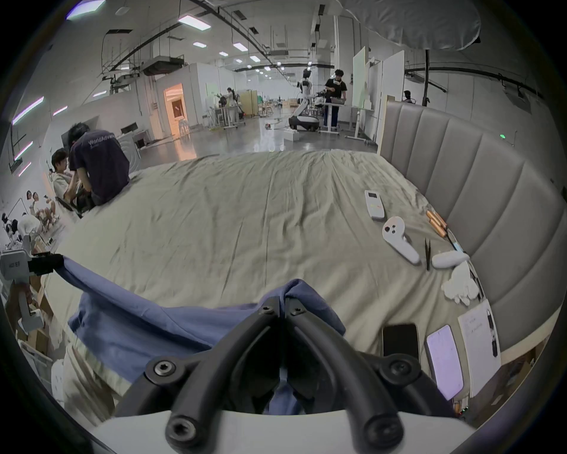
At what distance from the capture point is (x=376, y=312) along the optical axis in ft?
0.822

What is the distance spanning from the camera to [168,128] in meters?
5.284

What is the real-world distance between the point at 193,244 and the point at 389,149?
98.1 cm

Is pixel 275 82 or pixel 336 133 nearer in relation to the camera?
pixel 336 133

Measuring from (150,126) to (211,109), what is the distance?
272.2 cm

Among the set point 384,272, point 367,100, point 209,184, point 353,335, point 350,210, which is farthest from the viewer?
point 367,100

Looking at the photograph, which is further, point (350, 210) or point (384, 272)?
point (350, 210)

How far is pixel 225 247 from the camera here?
1.252 ft

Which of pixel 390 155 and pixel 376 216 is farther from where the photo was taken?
pixel 390 155

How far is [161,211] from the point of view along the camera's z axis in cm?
50.9

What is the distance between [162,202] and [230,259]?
0.450 meters

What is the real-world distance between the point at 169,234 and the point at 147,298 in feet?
0.673

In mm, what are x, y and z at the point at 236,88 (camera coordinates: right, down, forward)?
(-1884, -5603, 5134)

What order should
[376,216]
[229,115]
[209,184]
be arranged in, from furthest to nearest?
[229,115] > [209,184] > [376,216]

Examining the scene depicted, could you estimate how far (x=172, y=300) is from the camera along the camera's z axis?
277 mm

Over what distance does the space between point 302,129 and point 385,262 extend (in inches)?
155.99

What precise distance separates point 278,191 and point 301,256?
273 mm

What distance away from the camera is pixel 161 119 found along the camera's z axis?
499.1 centimetres

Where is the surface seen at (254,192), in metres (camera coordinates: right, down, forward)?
(-0.097, -0.116, 0.558)

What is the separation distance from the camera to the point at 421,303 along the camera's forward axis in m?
0.243

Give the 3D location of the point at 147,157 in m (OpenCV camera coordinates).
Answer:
(-4.012, -2.062, 3.628)

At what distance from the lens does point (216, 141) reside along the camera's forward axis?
11.561 ft

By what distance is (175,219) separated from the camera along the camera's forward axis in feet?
1.538
